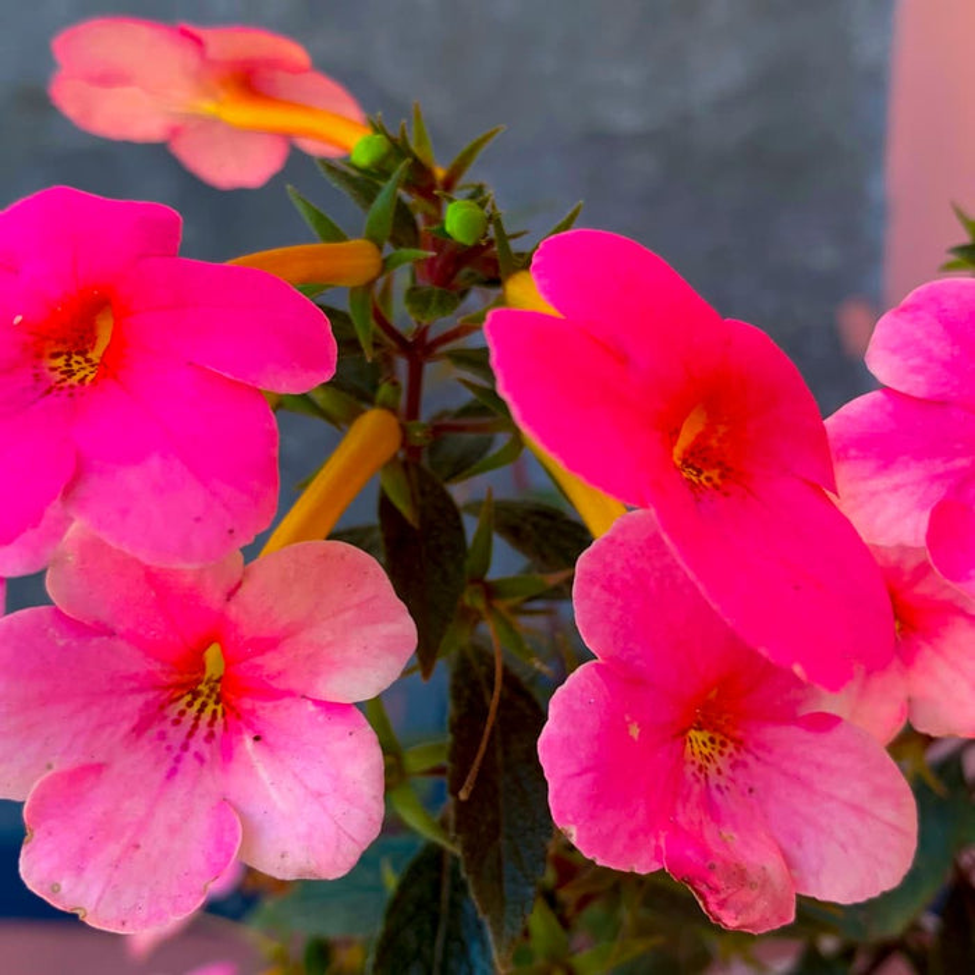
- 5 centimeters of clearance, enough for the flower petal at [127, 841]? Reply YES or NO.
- YES
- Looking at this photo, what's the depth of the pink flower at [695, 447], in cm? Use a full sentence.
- The pink flower at [695, 447] lies at roughly 15.1 centimeters from the camera.
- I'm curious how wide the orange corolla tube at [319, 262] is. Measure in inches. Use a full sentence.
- From the image, the width of the orange corolla tube at [319, 262] is estimated at 0.2 inches.
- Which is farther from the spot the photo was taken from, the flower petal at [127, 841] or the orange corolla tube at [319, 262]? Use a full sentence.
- Of the flower petal at [127, 841] and the orange corolla tube at [319, 262], the one farther from the camera is the orange corolla tube.
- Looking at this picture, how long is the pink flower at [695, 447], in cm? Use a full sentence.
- The physical length of the pink flower at [695, 447] comes to roughly 5.2 centimeters.
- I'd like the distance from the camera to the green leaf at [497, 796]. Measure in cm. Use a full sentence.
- From the lens, the green leaf at [497, 796] is about 17.7 centimeters away.
